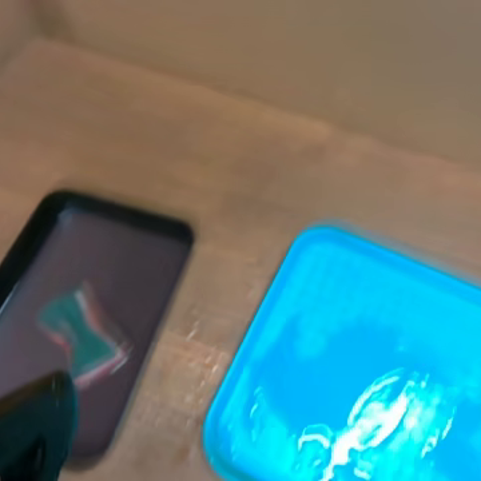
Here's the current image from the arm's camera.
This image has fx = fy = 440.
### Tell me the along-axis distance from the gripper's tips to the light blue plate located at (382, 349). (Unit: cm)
Moving straight along its axis, the tool tip reaches the level of the light blue plate located at (382, 349) after 31.8 centimetres.

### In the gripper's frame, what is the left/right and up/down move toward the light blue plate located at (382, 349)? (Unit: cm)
To center the light blue plate located at (382, 349) on the tool axis, the gripper moves 10.7 centimetres right and 25.4 centimetres down.

